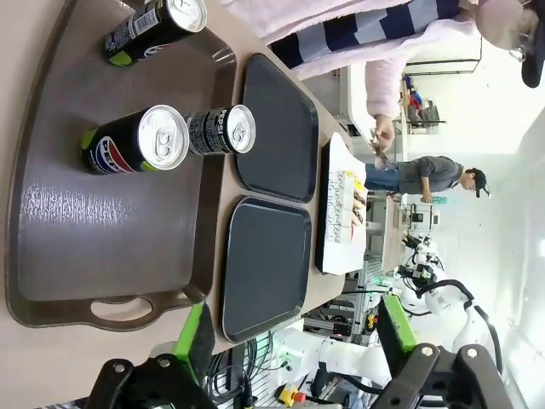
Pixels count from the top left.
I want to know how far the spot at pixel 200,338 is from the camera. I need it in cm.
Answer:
11.7 centimeters
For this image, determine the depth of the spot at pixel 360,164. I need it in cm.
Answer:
104.7 centimeters
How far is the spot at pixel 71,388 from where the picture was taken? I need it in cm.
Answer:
24.9 centimeters
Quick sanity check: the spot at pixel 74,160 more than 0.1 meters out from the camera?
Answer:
Yes
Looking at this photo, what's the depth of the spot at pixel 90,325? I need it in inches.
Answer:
10.3 inches
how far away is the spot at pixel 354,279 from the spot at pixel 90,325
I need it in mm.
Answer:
2463 millimeters
